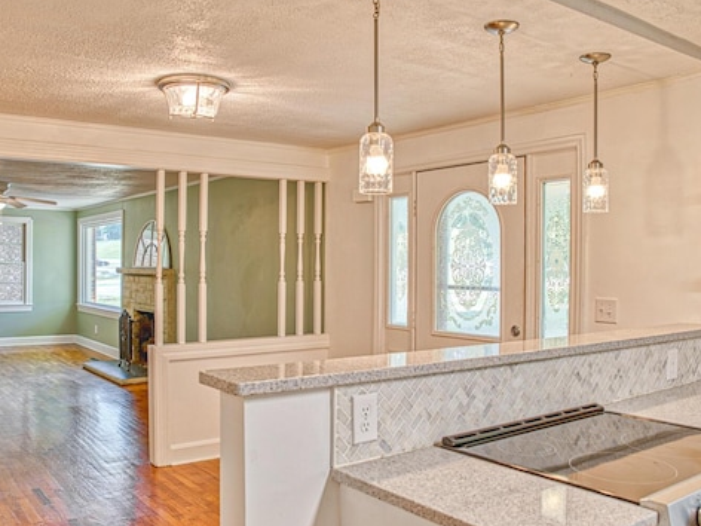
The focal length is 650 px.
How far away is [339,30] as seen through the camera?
7.64 ft

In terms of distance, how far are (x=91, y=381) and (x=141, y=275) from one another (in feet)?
4.33

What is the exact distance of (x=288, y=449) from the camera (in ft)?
4.87

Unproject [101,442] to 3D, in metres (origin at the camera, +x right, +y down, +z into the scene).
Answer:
(-1.85, 1.33, 4.71)

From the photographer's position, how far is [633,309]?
3.09m

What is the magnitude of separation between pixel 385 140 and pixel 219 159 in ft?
9.15

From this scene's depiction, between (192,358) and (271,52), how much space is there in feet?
7.81

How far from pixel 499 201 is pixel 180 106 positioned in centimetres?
157

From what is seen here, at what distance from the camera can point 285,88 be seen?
312 cm

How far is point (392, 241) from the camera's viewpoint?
4.44 metres

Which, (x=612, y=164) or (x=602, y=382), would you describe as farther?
(x=612, y=164)

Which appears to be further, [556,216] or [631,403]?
[556,216]

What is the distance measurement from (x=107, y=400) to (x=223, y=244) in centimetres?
193

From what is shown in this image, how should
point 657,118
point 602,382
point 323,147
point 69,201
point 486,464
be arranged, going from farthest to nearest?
point 69,201
point 323,147
point 657,118
point 602,382
point 486,464

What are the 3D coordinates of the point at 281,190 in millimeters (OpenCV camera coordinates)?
(-511, -530, 4776)

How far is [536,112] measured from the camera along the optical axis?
3481 millimetres

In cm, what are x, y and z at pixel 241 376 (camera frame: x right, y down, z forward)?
(-25, 26, 150)

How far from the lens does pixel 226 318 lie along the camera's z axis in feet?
18.9

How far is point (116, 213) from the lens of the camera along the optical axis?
867 cm

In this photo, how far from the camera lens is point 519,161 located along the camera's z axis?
3564 mm

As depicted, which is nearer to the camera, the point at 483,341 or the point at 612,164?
the point at 612,164

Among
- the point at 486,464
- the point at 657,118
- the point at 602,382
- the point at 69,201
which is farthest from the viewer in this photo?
the point at 69,201

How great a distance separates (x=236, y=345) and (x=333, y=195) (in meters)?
1.34
